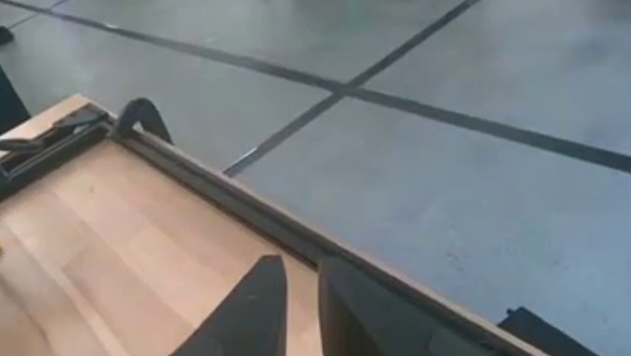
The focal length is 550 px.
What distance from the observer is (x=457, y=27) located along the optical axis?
2673mm

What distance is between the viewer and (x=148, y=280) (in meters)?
0.470

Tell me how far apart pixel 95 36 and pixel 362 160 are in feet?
8.688

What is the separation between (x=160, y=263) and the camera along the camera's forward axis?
48.5cm

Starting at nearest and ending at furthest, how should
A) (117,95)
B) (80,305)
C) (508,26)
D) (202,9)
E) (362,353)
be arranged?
(362,353) → (80,305) → (508,26) → (117,95) → (202,9)

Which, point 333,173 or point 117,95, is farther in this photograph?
point 117,95

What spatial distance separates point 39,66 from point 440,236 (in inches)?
121.62

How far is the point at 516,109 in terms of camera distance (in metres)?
2.040

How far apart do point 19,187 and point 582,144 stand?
1665 mm

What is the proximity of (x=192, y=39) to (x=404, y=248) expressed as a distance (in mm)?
2201

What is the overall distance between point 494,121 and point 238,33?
1746mm

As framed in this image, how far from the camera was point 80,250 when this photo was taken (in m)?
0.526

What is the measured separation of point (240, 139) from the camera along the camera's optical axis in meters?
2.277

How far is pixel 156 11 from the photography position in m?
3.889

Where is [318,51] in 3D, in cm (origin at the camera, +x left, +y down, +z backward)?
(-0.4, -62.1, -278.0)

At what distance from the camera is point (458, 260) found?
1.531m

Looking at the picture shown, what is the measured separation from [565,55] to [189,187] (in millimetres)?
2079

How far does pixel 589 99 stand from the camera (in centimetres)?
200.6

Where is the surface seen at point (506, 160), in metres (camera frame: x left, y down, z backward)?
(-0.594, -0.054, -1.825)

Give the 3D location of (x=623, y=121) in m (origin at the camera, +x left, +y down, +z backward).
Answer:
(-0.964, -0.177, -1.866)

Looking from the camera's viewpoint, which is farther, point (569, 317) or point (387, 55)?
point (387, 55)

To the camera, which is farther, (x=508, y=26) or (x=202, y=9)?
(x=202, y=9)

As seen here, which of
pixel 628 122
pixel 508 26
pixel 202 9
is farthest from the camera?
pixel 202 9
